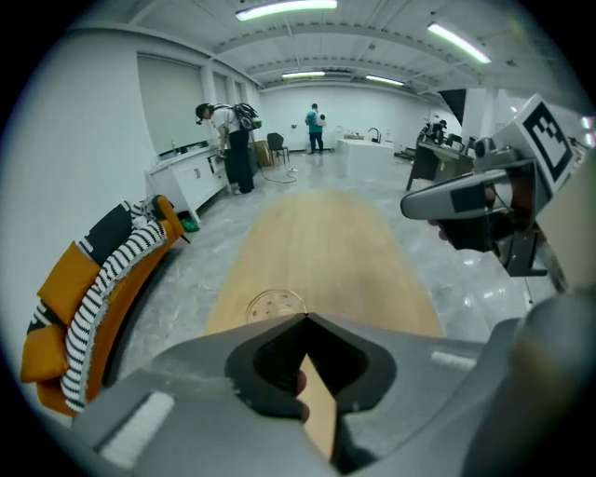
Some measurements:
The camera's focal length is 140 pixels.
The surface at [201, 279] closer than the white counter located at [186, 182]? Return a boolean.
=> true
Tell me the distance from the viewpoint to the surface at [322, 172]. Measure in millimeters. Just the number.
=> 2440
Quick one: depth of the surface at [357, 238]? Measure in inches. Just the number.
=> 16.2
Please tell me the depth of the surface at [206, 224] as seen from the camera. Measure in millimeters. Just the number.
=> 1406
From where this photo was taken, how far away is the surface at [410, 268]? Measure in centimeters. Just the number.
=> 31.4
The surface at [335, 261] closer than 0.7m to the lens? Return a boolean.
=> true
